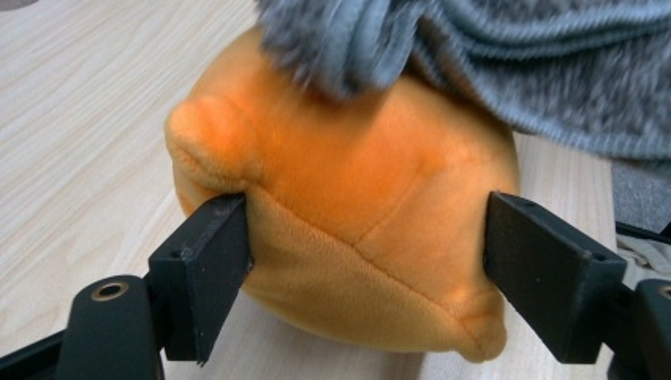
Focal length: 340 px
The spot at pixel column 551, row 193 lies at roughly 19 centimetres from the camera.
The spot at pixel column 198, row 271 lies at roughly 6 centimetres from the camera.
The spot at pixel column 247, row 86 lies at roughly 8 centimetres from the camera.
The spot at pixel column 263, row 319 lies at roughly 15 centimetres from the camera.
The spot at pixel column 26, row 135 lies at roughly 22 centimetres from the camera.
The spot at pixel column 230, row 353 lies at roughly 14 centimetres from the camera.
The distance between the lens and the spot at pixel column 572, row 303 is 7 centimetres.
